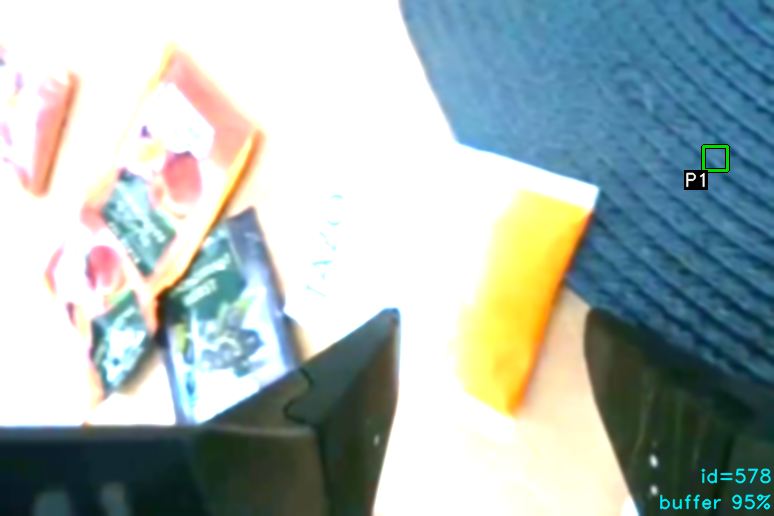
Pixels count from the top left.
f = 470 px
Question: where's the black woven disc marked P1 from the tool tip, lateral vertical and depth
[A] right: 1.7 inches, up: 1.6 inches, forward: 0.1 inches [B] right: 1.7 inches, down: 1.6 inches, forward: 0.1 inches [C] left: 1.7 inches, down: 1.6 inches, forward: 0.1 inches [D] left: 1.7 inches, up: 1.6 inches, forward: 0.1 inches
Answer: A

